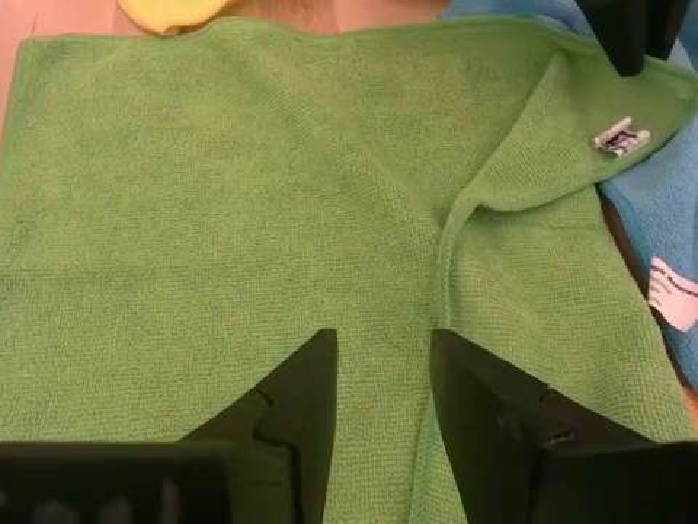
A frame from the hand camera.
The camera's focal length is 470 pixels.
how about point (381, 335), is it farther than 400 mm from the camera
No

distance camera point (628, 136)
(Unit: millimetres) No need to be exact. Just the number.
234

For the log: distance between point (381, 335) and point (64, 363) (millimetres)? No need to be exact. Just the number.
128

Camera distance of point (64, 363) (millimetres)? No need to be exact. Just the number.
184

